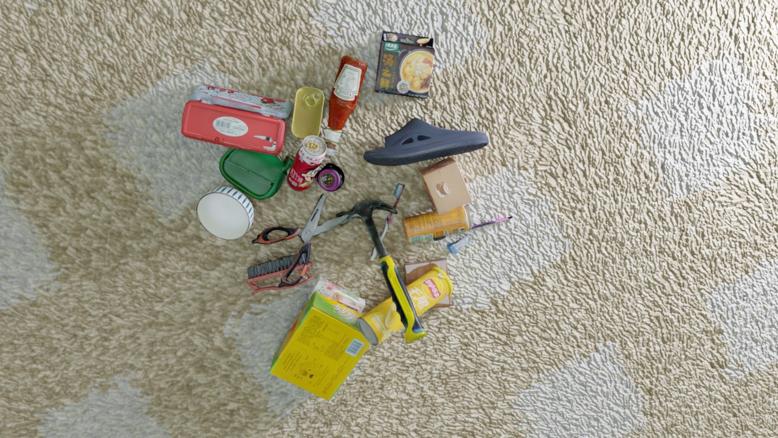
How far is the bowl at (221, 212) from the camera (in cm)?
118.2
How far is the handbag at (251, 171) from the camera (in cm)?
118.0
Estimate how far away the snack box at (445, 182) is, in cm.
119.3
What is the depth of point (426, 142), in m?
1.13
